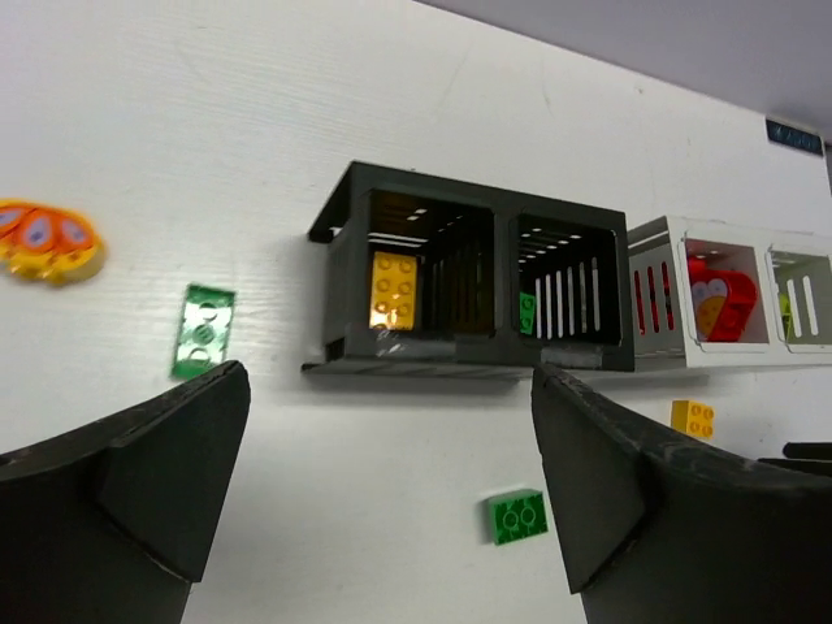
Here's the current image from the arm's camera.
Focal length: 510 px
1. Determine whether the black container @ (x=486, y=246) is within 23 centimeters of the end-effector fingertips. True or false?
True
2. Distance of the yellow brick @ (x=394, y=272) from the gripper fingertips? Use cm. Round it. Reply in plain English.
The fingertips are 22 centimeters from the yellow brick @ (x=394, y=272).
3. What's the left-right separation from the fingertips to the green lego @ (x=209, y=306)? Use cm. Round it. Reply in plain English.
Best guess: 13 centimeters left.
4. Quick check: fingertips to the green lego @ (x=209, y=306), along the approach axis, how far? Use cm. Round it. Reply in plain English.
Around 15 centimeters forward.
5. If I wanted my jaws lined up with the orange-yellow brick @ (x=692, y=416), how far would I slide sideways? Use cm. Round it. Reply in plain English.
It comes to 28 centimeters right.
